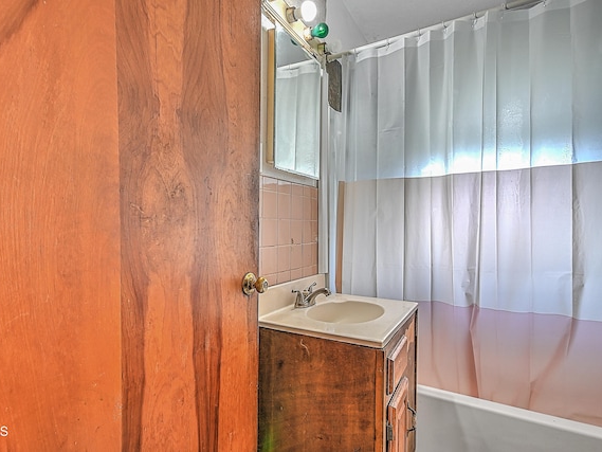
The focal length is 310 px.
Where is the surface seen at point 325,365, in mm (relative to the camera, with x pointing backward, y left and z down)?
(-964, -73, 427)

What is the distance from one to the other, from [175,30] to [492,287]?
1438mm

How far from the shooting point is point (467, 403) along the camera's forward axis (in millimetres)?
1365

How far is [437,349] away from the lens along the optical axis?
148 cm

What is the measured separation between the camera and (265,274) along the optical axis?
124cm

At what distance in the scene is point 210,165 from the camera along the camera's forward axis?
2.28ft

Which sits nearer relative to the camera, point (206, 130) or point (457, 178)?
point (206, 130)

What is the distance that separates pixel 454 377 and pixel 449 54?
145 cm

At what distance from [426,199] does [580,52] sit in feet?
2.43

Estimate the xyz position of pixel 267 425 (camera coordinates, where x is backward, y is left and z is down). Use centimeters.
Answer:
(-104, 11, 66)

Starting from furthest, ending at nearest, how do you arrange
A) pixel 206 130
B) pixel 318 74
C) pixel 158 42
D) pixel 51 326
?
1. pixel 318 74
2. pixel 206 130
3. pixel 158 42
4. pixel 51 326

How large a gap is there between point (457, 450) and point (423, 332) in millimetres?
488

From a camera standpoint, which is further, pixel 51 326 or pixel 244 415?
pixel 244 415

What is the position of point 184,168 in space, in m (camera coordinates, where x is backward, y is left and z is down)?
(-0.63, 0.24, -0.12)

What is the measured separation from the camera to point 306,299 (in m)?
1.34

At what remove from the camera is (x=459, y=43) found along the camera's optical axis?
55.5 inches

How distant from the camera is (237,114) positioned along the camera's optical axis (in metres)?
0.78

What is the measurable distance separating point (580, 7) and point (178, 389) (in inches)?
71.1

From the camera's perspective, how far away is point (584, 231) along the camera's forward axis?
1.19 metres

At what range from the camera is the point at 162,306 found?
1.93 ft

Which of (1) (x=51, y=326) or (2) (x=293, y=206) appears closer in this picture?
(1) (x=51, y=326)

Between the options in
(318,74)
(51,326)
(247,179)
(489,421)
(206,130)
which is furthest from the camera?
(318,74)

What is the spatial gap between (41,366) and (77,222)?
0.66 ft
